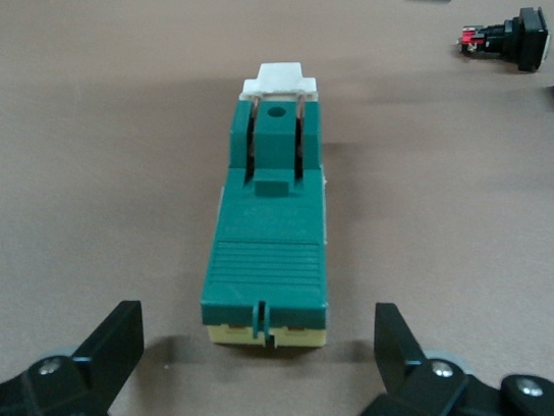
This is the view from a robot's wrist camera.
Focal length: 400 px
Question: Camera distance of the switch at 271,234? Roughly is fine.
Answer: 15 centimeters

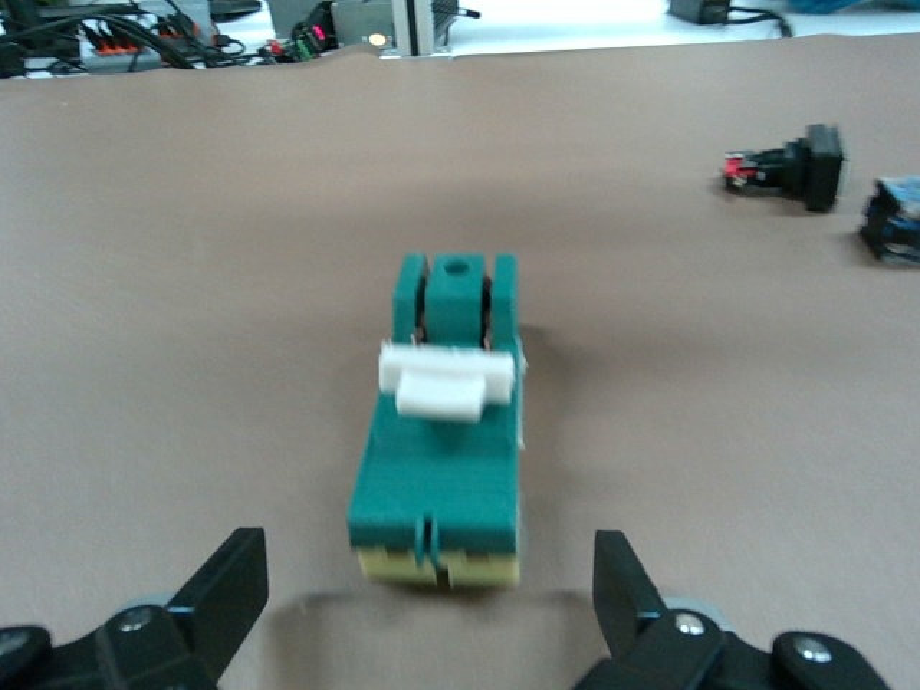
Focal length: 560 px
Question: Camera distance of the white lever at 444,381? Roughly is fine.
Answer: 16 centimeters

